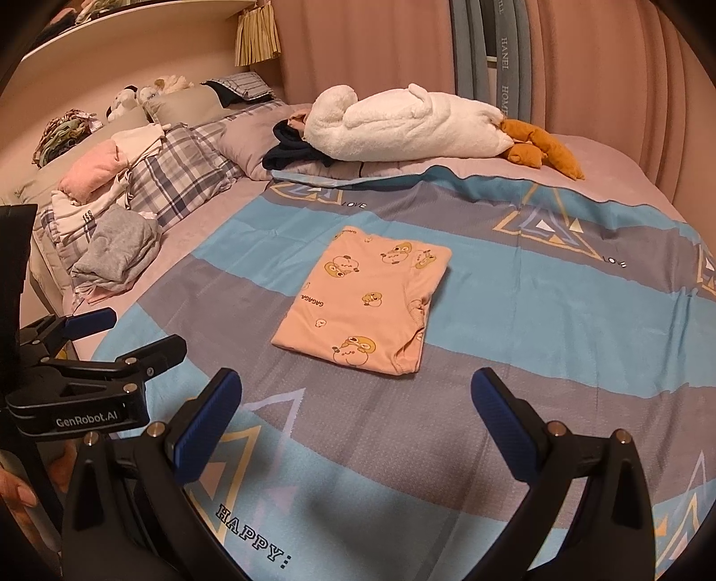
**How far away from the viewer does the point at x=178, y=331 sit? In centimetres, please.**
36.3 cm

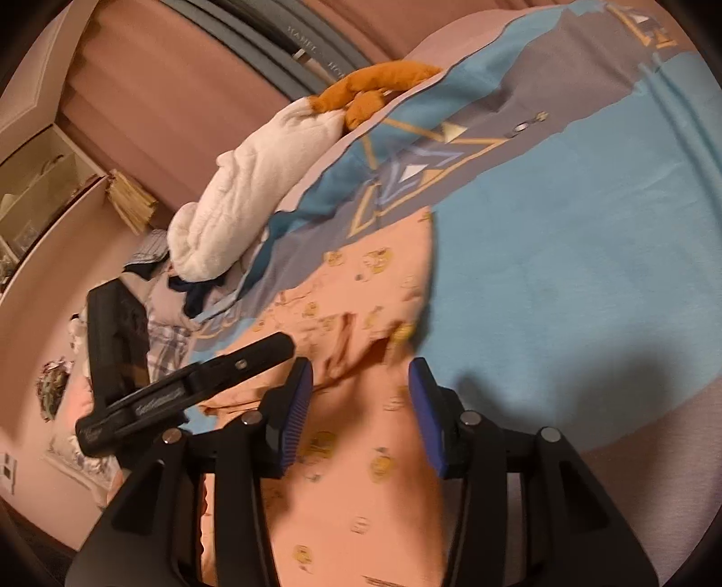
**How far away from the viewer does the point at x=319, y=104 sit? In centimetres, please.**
50.8 cm

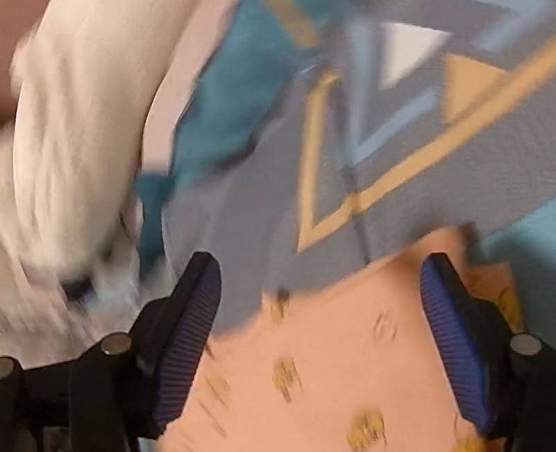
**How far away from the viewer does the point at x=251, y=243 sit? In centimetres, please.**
31.4 cm

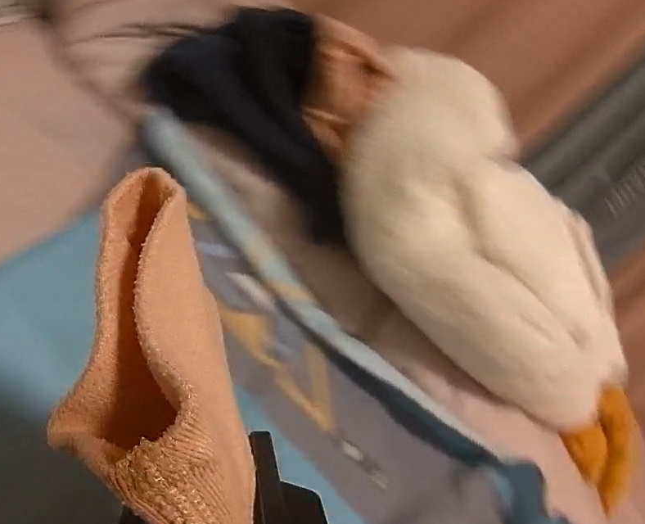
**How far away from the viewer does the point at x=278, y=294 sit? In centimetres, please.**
45.4 cm

